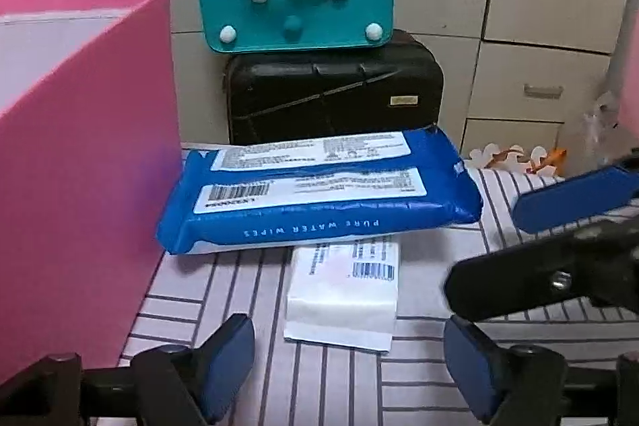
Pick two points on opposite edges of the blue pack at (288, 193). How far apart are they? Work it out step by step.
Actual size: about 12.1 cm
Edge pixels: (167, 206), (468, 174)
Apparent size = sqrt((468 - 167)^2 + (206 - 174)^2) = 303 px
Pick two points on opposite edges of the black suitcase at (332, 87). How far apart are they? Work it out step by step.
Actual size: about 34.0 cm
Edge pixels: (227, 101), (441, 74)
Apparent size = sqrt((441 - 227)^2 + (101 - 74)^2) = 216 px
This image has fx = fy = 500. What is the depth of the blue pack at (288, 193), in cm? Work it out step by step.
Depth = focal length * actual size / apparent size = 500 * 12.1 / 303 = 20.0 cm
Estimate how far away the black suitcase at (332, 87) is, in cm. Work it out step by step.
Depth = focal length * actual size / apparent size = 500 * 34.0 / 216 = 78.7 cm
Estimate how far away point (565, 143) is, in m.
1.073
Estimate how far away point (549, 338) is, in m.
0.186
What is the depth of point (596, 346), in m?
0.183
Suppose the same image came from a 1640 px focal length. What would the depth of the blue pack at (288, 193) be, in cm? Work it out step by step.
Depth = focal length * actual size / apparent size = 1640 * 12.1 / 303 = 65.5 cm
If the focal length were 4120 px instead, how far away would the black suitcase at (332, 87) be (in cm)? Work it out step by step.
Depth = focal length * actual size / apparent size = 4120 * 34.0 / 216 = 648.5 cm
